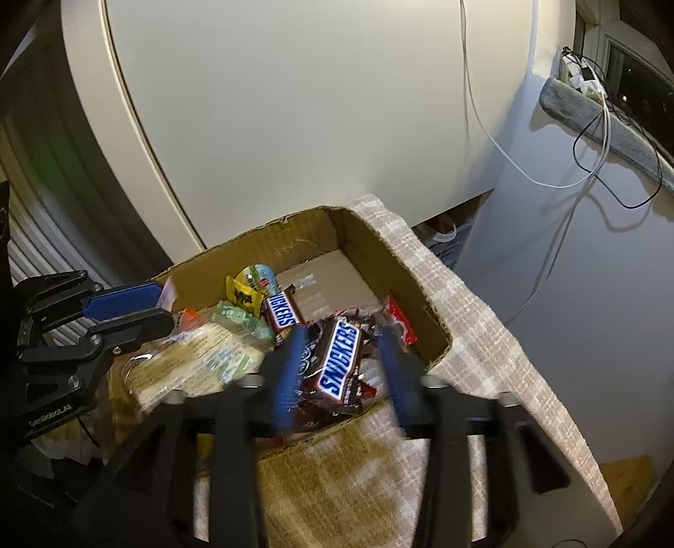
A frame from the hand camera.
how far away is the point at (396,311) from the checked cloth at (464,321)
I need it in inches.
3.1 in
How far from the camera would you say the checked cloth at (464,321) is? I need it in inches.
8.8 in
What distance is the point at (432,151) from the camera at? I need it in inches.
14.4 in
Between the point at (244,172) and the point at (537,213), how much farther out is the latter? I need it in inches.
8.5 in
Give me the depth of the point at (271,463). I need it in inches.
6.3 in
Depth estimate for the point at (469,286), please. I need it in inches.
32.0 in
So how far away from us is the point at (396,311) in this picture? I need it in inches.
8.1 in
Would the point at (478,427) be more than 1 in from the camera in this shot? True or false?
true
